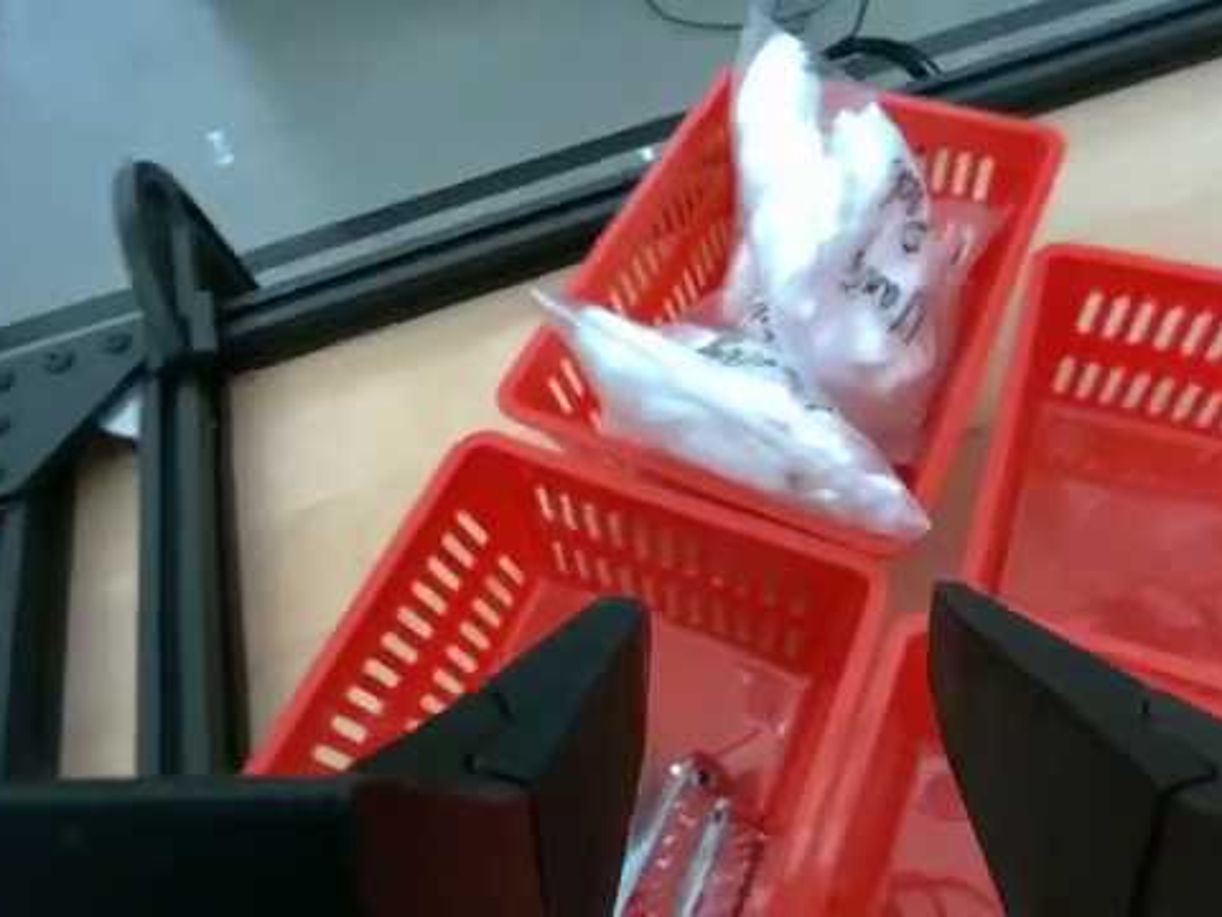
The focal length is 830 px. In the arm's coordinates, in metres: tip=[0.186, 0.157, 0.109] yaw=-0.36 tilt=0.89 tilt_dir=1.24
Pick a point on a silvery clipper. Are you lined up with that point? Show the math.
Silvery clipper: pixel (701, 857)
Where the gripper would land if lowered straight down: (769, 780)
Offset right in the image ≈ -0.018 m
Offset up in the image ≈ -0.018 m
Image right, in the arm's axes = (cos(yaw), sin(yaw)) = (cos(-0.36), sin(-0.36)) = (0.936, -0.352)
Image up, in the arm's axes = (-sin(yaw), cos(yaw)) = (0.352, 0.936)
Move = offset right × image right + offset up × image up = -0.018 × (0.936, -0.352) + (-0.018) × (0.352, 0.936) = (-0.023, -0.011) m
Goal = tip + move = (0.186, 0.157) + (-0.023, -0.011) = (0.163, 0.146) m
Distance to move = √((-0.023)² + (-0.011)²) = 0.025 m
Lined up (within 0.02 m)? 0.025 ≥ 0.02, so no
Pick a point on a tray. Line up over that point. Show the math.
Tray: pixel (729, 587)
Where the gripper would land if lowered straight down: (769, 780)
Offset right in the image ≈ -0.009 m
Offset up in the image ≈ 0.041 m
Image right, in the arm's axes = (cos(yaw), sin(yaw)) = (cos(-0.36), sin(-0.36)) = (0.936, -0.352)
Image up, in the arm's axes = (-sin(yaw), cos(yaw)) = (0.352, 0.936)
Move = offset right × image right + offset up × image up = -0.009 × (0.936, -0.352) + 0.041 × (0.352, 0.936) = (0.006, 0.042) m
Goal = tip + move = (0.186, 0.157) + (0.006, 0.042) = (0.192, 0.199) m
Distance to move = √(0.006² + 0.042²) = 0.042 m
Lined up before moving (within 0.02 m)? 0.042 ≥ 0.02, so no
